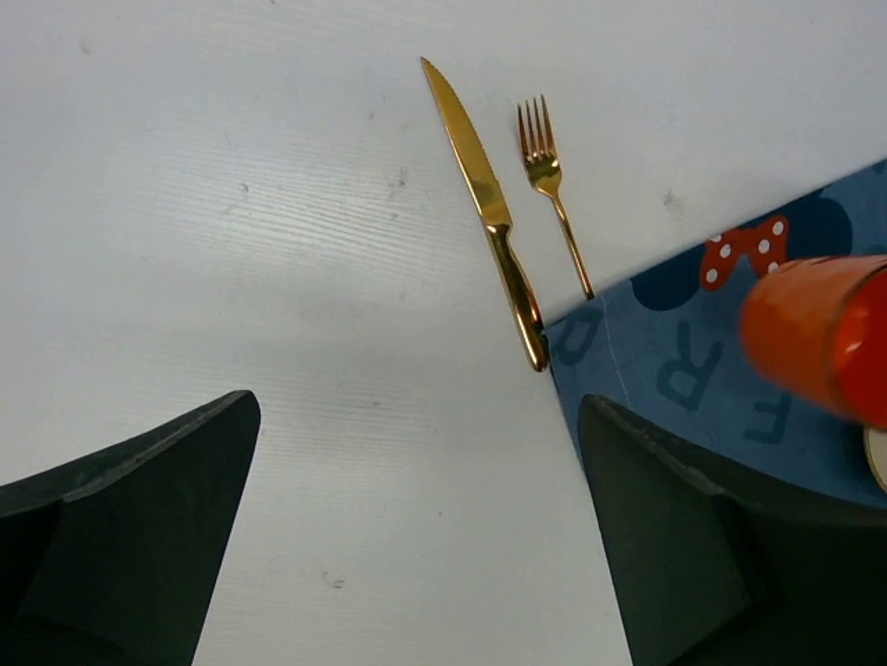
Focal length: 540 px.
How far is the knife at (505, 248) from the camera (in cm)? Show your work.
Real span ~ 20.0 cm
Edges: (442, 73), (547, 363)
Span in pixels = sqrt((547 - 442)**2 + (363 - 73)**2) = 308 px
Depth = focal length * real span / span in pixels = 540 * 20.0 / 308 = 35.1 cm
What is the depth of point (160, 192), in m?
0.316
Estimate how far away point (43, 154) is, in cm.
30.2
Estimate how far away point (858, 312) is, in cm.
25.8
